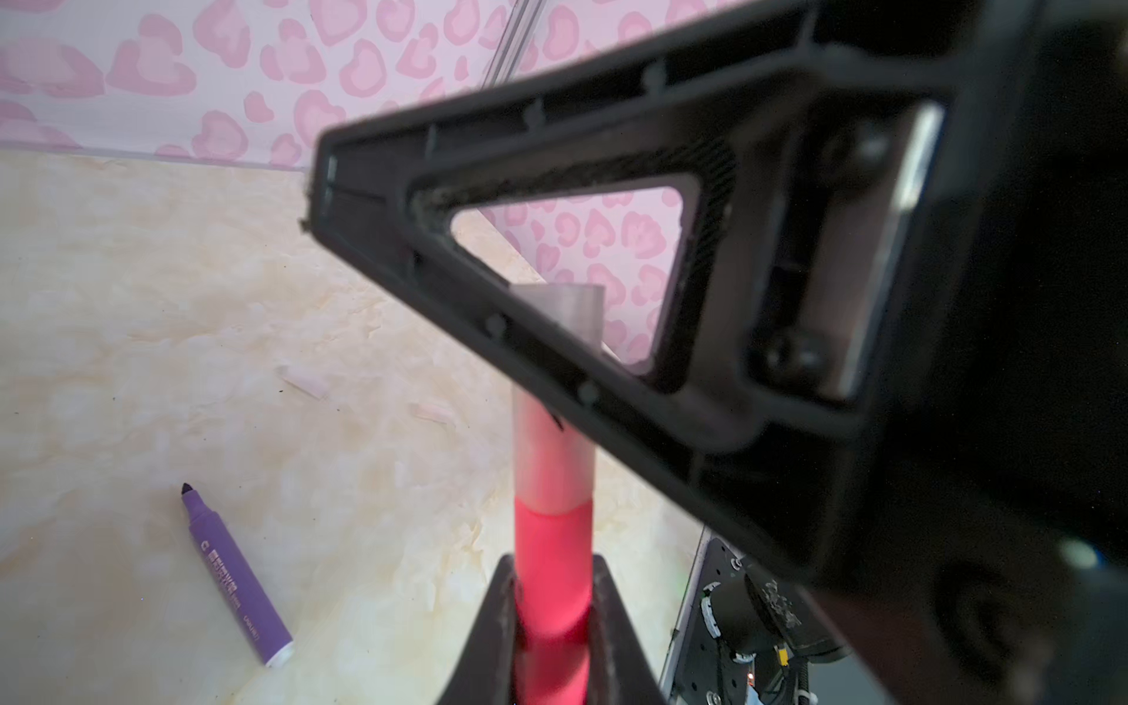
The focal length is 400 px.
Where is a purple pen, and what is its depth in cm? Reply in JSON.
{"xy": [264, 627], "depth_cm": 23.3}
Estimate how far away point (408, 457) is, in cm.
36.5
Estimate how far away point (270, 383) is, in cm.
33.9
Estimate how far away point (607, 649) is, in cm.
6.1
